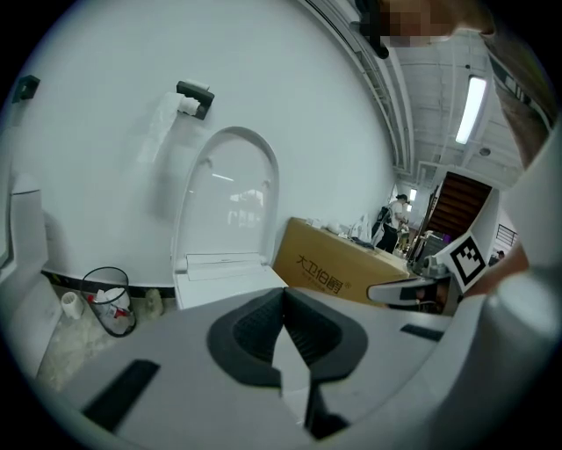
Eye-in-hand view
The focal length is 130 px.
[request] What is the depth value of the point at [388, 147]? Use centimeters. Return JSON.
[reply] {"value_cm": 197.9}
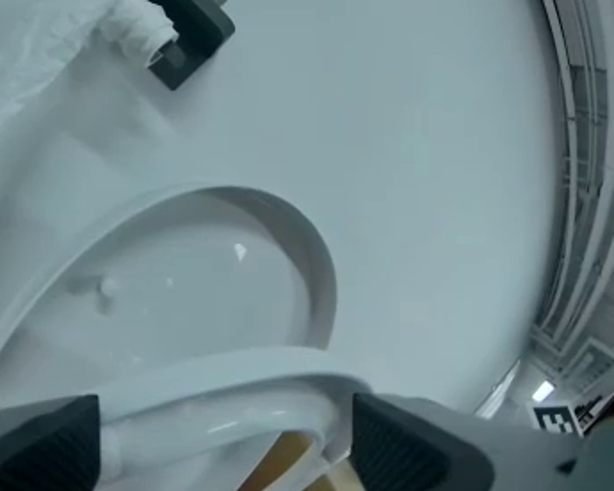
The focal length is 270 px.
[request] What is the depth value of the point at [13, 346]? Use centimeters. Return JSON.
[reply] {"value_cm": 11.7}
